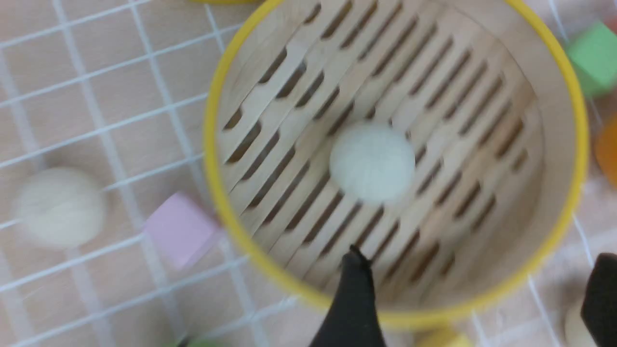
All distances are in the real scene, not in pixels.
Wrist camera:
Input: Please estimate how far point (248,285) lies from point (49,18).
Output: ~22.8 cm
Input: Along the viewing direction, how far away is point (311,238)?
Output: I'd estimate 26.6 cm.
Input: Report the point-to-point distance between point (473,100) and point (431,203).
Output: Around 7.1 cm.
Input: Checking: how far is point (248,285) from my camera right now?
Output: 29.6 cm, roughly.
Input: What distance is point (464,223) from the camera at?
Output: Point (464,223) sits about 26.9 cm away.
